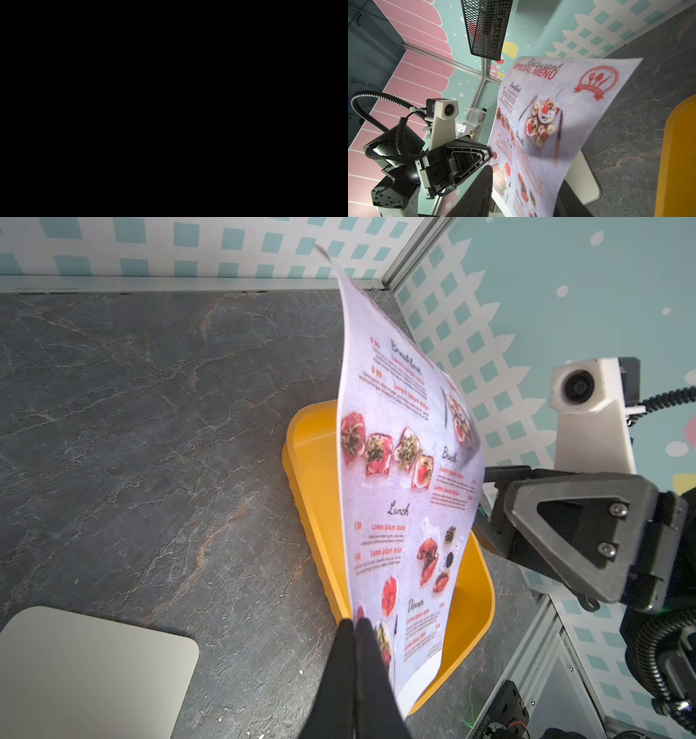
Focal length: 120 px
| closest between the point at x=659, y=94 and the sheet at x=545, y=122 | The sheet at x=545, y=122 |
| the point at x=596, y=203 observed depth | 291 mm |
| the point at x=645, y=158 distance from viewpoint | 233 mm |
| viewer distance to the point at x=521, y=64 | 128 mm |
| measured depth of the point at x=641, y=9 | 307 mm |
| camera range to the point at x=470, y=31 | 271 mm |
| the point at x=661, y=131 camera distance | 224 mm |
